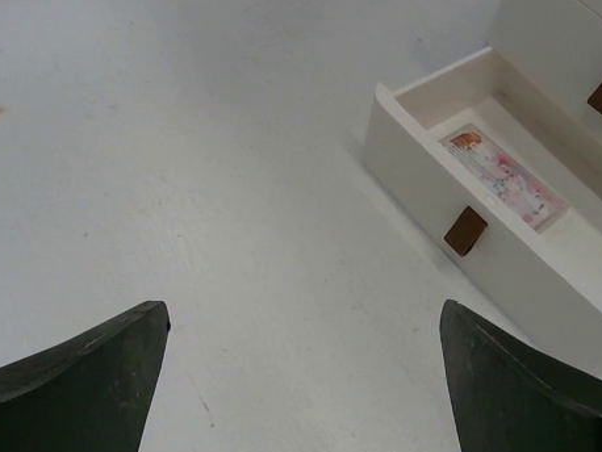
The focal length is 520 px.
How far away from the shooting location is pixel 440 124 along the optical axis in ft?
1.608

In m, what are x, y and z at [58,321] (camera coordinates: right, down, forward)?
(-0.173, 0.068, 0.370)

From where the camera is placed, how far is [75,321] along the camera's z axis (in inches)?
14.59

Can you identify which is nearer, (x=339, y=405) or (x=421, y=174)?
(x=339, y=405)

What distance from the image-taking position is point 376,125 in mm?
423

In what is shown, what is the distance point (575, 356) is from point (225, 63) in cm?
41.7

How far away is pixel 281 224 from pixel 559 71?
0.249 meters

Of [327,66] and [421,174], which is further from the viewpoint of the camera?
[327,66]

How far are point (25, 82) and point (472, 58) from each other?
1.362ft

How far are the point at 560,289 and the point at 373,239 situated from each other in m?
0.147

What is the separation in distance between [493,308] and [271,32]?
373mm

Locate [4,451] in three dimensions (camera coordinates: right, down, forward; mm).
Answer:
(-44, 33, 75)

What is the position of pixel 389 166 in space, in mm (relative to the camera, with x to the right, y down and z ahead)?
(74, -50, 431)

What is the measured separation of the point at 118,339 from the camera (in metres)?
0.117

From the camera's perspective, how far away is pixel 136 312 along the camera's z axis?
0.135 meters

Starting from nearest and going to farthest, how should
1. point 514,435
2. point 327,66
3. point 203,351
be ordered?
point 514,435 → point 203,351 → point 327,66

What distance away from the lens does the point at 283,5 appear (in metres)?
0.598

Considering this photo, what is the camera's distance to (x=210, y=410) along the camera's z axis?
337 millimetres

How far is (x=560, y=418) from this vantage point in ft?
0.240

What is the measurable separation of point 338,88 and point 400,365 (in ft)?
0.951

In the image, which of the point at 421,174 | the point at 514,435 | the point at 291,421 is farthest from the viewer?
the point at 421,174

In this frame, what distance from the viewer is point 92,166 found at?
454mm
